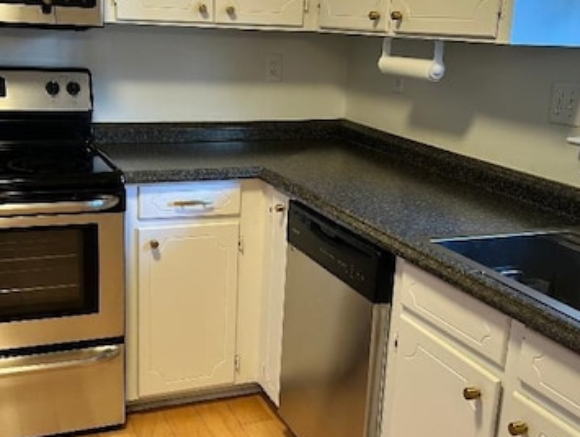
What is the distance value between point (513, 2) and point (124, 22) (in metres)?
1.32

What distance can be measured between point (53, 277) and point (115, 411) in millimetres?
527

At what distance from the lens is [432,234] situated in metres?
1.94

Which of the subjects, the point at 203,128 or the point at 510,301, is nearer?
the point at 510,301

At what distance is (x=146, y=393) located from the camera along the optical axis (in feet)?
9.05

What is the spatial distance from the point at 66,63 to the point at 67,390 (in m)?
1.17

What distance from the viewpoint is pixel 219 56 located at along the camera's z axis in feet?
10.3

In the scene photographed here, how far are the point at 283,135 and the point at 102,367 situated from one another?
4.02 feet

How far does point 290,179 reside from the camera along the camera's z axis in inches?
98.8

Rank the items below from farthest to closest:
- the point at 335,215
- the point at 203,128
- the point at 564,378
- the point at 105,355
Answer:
the point at 203,128, the point at 105,355, the point at 335,215, the point at 564,378

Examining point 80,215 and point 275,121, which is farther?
point 275,121

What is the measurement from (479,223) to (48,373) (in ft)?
4.68

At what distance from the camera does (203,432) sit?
8.94 feet

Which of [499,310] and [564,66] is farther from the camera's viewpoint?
[564,66]

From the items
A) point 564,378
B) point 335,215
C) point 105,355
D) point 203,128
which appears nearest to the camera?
point 564,378

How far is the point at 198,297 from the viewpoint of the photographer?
8.98 ft

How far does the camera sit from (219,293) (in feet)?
9.07

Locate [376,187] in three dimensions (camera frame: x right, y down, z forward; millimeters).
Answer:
(265, -95, 2465)

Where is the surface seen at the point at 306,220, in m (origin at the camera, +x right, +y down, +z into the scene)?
(0.05, 0.01, 2.37)

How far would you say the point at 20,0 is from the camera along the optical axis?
250 centimetres

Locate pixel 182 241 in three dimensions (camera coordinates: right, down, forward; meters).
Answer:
(-0.36, 0.08, 2.66)

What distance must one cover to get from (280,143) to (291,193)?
0.79m

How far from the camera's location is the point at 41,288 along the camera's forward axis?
8.13 feet
